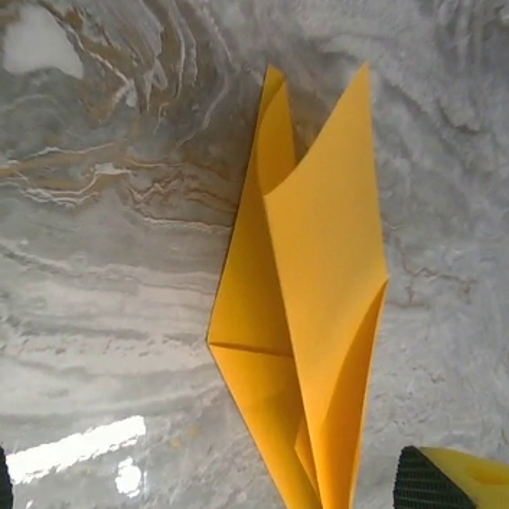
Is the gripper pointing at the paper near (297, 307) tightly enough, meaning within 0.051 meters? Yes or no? yes
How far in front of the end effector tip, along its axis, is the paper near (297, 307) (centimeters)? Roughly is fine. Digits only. 7
